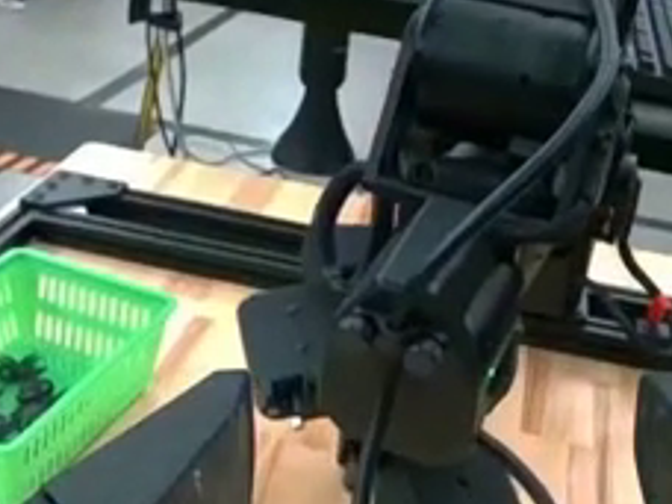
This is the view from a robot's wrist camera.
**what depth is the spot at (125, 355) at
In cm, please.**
Around 50.1cm.

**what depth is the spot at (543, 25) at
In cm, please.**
Around 32.6cm.

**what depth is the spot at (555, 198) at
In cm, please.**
Around 32.9cm.

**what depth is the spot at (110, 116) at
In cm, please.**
Around 309.2cm.

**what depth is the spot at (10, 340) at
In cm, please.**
Around 57.3cm.

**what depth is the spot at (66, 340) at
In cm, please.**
Around 57.3cm.

